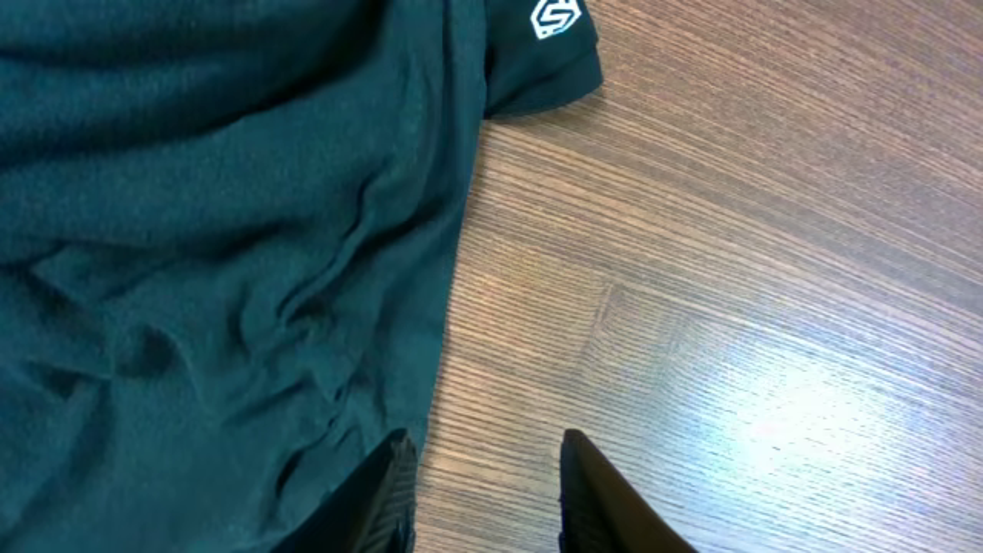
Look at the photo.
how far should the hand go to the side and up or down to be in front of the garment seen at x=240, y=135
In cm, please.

left: 6.4 cm and up: 4.9 cm

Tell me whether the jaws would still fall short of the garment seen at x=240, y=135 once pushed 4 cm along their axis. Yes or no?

yes

